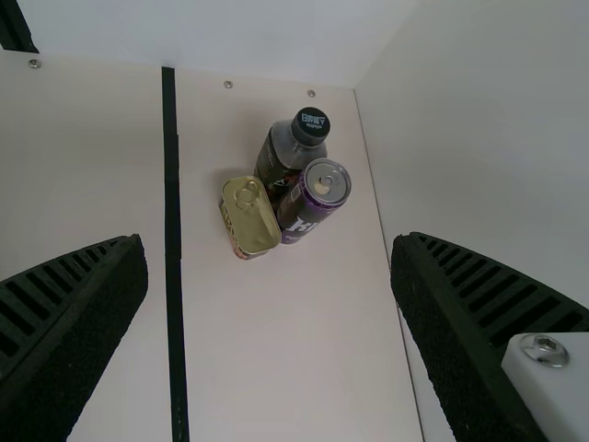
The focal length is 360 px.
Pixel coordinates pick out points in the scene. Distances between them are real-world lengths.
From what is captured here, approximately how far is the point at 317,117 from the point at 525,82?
0.20 m

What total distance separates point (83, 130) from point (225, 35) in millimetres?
229

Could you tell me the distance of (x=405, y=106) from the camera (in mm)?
520

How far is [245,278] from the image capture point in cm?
47.4

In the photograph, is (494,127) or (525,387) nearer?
(525,387)

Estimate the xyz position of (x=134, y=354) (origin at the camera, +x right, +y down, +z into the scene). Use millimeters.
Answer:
(-181, 151, 404)

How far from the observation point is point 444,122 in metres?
0.45

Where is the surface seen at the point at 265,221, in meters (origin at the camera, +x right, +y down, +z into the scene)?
(-0.037, 0.001, 0.458)

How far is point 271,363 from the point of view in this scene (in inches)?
17.68

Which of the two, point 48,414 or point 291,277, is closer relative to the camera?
point 48,414

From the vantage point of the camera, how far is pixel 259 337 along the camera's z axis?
455mm

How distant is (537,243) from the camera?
1.115ft

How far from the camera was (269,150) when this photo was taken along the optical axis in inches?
16.90

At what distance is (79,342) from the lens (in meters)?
0.07

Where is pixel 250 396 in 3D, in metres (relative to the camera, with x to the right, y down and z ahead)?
(-0.053, 0.210, 0.429)

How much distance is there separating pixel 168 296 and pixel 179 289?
1.4cm

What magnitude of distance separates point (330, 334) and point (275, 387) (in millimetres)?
99

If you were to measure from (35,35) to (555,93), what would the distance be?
1.946ft

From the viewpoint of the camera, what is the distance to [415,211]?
50.3 centimetres

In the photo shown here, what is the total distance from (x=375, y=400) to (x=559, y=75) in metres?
0.42

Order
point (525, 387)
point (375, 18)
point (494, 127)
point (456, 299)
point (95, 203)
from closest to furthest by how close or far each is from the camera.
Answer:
point (525, 387) < point (456, 299) < point (494, 127) < point (95, 203) < point (375, 18)

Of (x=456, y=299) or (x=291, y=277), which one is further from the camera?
(x=291, y=277)

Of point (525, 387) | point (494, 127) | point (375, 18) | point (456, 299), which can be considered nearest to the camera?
point (525, 387)
